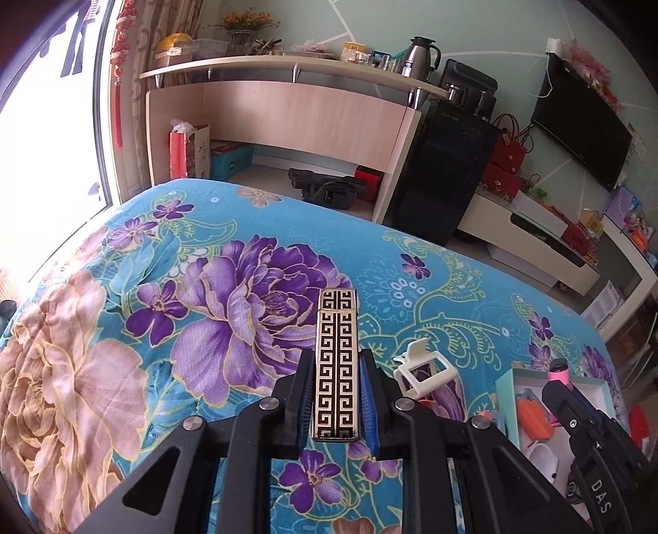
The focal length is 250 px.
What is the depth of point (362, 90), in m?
1.11
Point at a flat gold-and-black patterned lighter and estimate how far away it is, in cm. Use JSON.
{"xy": [335, 366], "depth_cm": 11.3}
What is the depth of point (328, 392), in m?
0.10
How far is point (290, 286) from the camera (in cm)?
26.5
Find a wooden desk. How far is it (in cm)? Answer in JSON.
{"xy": [288, 119], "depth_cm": 113.2}
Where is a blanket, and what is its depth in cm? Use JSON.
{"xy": [123, 329], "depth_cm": 17.5}
